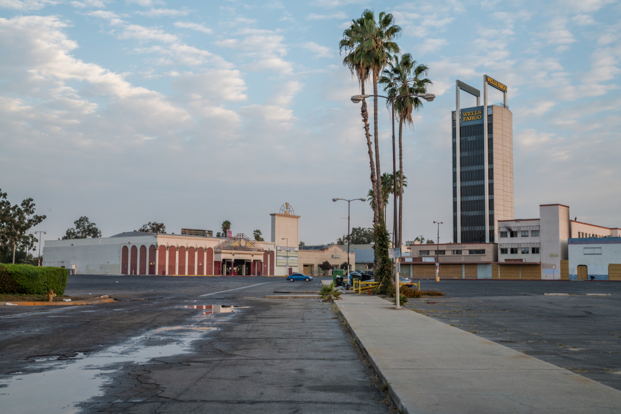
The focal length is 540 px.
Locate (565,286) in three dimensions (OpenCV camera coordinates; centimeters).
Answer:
(2819, 874, 5928)

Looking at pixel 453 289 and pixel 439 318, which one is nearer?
pixel 439 318

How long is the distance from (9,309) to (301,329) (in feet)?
46.7

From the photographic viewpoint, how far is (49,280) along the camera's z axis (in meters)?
28.2

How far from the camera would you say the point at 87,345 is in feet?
39.0

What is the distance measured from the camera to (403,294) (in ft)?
104

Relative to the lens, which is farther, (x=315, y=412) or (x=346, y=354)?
(x=346, y=354)

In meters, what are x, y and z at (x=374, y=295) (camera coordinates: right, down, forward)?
(4.09, 5.61, 34.06)

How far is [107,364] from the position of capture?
947 centimetres

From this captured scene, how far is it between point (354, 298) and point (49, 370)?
2309 cm

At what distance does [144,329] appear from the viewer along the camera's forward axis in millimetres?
15133

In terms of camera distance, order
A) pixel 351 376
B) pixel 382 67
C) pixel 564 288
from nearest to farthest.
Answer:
pixel 351 376 → pixel 382 67 → pixel 564 288

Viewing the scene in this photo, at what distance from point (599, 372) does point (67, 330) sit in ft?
41.8

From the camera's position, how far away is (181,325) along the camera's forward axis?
16.3 meters

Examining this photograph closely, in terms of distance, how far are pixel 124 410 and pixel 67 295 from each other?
29215 mm

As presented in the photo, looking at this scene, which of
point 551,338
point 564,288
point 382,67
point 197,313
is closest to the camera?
point 551,338

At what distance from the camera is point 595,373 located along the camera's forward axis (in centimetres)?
866

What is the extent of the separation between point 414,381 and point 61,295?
2688 centimetres

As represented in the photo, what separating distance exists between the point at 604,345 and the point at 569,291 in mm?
35228

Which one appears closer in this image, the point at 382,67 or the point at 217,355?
the point at 217,355

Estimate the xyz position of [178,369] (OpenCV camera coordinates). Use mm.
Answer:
(-2221, 2740, 9055)

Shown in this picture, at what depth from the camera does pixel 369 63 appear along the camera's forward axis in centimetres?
3947

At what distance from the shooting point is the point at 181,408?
6.50 metres
